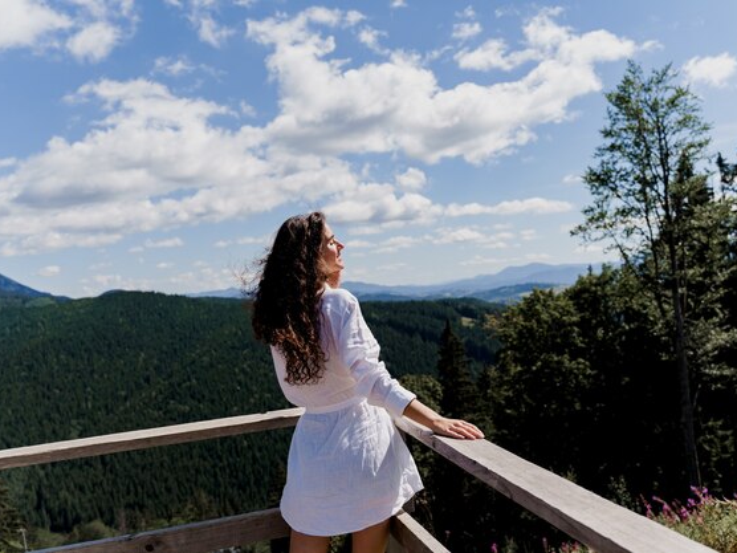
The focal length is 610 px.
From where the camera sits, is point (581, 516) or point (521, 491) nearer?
point (581, 516)

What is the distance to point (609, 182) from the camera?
1670 centimetres

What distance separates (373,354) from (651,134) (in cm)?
1621

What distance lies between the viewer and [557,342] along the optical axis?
878 inches

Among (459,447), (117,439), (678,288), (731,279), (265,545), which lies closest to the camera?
(459,447)

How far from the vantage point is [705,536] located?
122 inches

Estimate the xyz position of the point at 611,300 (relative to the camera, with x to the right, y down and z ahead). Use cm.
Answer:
(794, 78, 1971)

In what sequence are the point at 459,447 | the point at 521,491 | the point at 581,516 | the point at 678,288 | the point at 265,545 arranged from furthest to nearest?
1. the point at 265,545
2. the point at 678,288
3. the point at 459,447
4. the point at 521,491
5. the point at 581,516

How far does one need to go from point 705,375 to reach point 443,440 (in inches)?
732

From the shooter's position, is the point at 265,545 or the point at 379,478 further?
the point at 265,545

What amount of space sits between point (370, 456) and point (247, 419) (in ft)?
3.32

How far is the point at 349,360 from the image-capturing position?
2.17 metres

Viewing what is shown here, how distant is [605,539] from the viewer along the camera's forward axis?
4.17 feet

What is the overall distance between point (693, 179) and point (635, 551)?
1679 centimetres

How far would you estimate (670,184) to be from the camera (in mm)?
15911

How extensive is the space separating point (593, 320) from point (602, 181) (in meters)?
7.84

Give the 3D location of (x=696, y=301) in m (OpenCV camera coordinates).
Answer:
(9.56, 0.74, 17.55)

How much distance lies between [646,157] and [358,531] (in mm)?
16187

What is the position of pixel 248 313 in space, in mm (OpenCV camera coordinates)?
(-507, 157, 2581)

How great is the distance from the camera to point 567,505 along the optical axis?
1.46 m

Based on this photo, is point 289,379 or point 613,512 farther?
point 289,379

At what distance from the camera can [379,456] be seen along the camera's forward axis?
89.3 inches

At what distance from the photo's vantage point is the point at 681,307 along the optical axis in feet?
55.9
